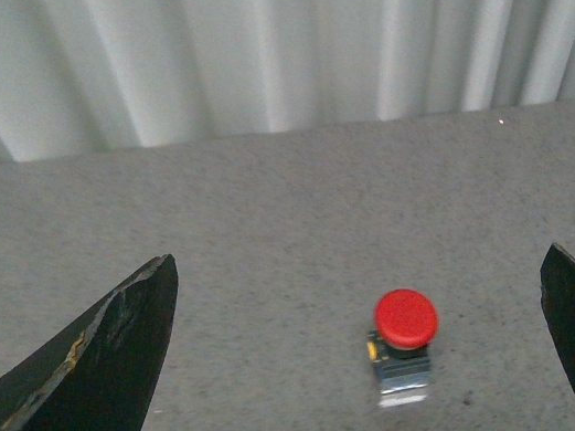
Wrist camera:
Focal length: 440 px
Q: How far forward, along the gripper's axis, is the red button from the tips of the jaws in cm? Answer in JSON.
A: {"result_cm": 11}
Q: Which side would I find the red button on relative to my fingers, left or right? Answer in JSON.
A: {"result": "right"}
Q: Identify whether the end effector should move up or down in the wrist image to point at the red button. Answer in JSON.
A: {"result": "down"}
